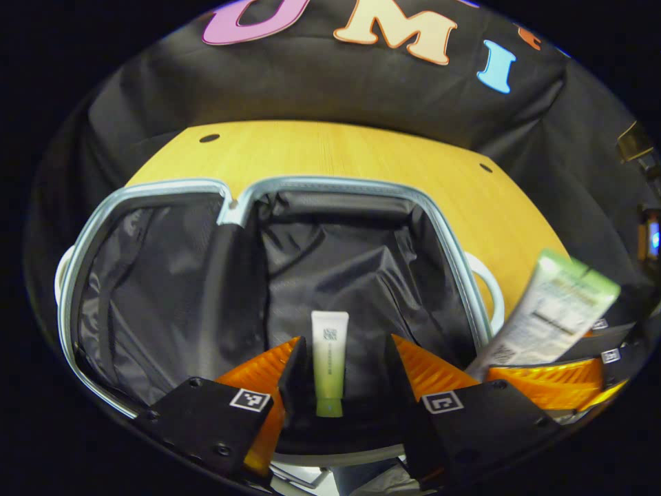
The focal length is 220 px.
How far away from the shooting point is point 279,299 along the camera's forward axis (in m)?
0.22

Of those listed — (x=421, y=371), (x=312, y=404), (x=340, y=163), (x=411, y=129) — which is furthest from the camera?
(x=411, y=129)

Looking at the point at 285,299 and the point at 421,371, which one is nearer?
the point at 421,371

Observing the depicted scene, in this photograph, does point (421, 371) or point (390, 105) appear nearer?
point (421, 371)

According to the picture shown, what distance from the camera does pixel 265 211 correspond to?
253 millimetres

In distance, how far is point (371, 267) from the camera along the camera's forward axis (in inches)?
10.15

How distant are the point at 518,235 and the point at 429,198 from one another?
347mm

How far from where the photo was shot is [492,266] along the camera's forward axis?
0.31 m

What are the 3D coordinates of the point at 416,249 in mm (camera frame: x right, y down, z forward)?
(111, 1, 268)

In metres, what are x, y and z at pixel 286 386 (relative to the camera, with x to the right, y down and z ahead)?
(-0.022, 0.072, 0.081)

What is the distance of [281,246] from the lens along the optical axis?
0.26 meters

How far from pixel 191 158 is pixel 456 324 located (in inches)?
22.42

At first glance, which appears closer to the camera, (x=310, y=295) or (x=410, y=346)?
(x=410, y=346)

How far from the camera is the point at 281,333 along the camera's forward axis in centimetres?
19.9

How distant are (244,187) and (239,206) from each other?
14.5 cm

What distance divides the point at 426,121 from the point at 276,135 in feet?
1.50

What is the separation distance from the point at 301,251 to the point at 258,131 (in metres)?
0.44

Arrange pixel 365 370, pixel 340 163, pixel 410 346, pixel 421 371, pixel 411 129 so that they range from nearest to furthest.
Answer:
pixel 421 371 < pixel 410 346 < pixel 365 370 < pixel 340 163 < pixel 411 129

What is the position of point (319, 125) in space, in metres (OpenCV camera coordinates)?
(-0.041, -0.400, 0.543)

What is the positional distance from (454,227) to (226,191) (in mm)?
369

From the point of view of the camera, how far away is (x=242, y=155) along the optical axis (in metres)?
0.40

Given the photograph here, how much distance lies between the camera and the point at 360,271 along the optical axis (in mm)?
253

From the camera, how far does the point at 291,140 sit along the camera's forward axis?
1.502ft
